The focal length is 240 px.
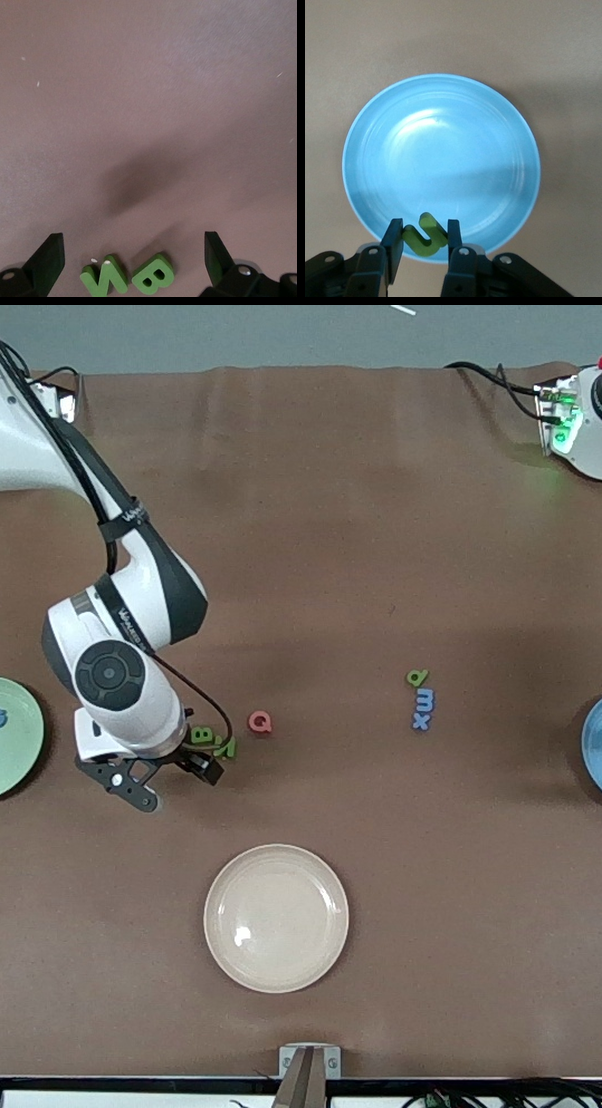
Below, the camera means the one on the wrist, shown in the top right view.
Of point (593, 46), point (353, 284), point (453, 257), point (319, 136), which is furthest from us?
point (319, 136)

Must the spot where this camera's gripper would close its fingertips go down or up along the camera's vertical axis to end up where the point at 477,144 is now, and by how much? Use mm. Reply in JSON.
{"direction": "up", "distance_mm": 68}

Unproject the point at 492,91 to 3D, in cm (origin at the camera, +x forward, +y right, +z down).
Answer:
(22.0, 3.5, -5.2)

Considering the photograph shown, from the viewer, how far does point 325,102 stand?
25.5 centimetres

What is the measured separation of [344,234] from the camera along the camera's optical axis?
28.8cm

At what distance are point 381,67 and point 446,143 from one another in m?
0.105

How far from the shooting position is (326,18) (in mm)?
236

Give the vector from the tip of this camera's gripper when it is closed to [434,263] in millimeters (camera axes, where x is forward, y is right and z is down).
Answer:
(129, -3, 78)

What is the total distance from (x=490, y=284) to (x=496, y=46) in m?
0.209

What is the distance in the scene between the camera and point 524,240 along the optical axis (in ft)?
0.918

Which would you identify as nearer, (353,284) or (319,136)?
(353,284)

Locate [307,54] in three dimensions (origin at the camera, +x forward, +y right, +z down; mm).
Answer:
(244, -154, -100)

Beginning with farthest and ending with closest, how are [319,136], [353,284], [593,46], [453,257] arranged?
1. [319,136]
2. [593,46]
3. [453,257]
4. [353,284]

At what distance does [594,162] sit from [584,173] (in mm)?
15

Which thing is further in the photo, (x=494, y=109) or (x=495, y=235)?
(x=495, y=235)

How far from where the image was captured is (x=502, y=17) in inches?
9.13

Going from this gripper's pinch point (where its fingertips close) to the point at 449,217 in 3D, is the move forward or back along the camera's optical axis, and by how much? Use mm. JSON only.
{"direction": "forward", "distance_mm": 108}

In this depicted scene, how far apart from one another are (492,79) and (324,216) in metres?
0.253

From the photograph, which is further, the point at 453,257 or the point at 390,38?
the point at 390,38

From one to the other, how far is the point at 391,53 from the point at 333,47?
6.2cm

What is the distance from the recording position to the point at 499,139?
0.818 feet

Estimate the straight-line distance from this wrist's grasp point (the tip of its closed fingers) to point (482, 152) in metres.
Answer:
0.121

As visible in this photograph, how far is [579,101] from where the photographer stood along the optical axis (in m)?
0.246

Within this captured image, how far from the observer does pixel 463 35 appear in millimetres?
236

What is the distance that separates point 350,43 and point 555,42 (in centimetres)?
20.4

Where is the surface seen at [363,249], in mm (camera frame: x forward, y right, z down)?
(120, -47, 52)

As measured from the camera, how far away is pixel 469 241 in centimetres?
26.6
